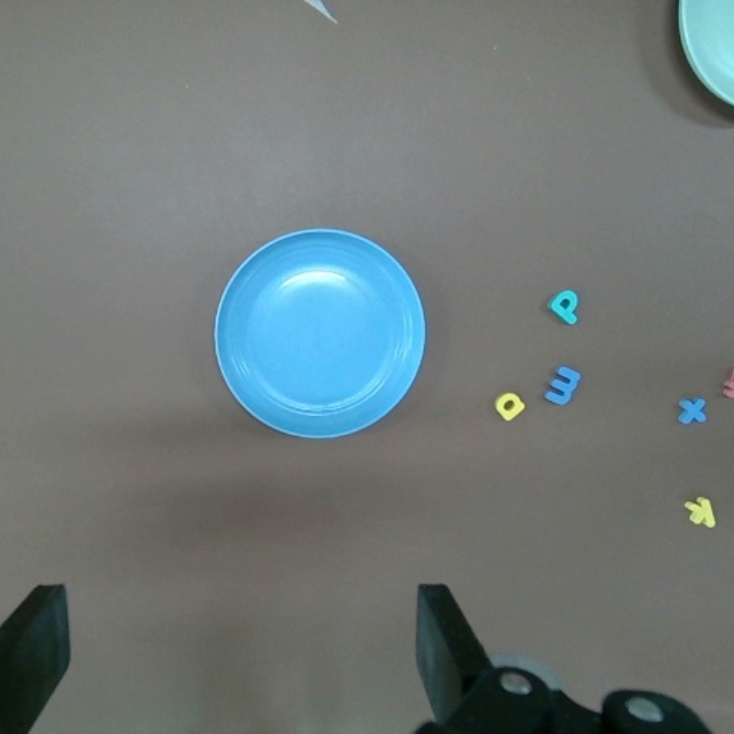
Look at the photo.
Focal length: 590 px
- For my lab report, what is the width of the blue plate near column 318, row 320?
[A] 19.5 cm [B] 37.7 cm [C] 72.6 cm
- A
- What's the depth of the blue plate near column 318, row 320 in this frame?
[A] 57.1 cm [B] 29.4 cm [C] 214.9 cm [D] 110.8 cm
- A
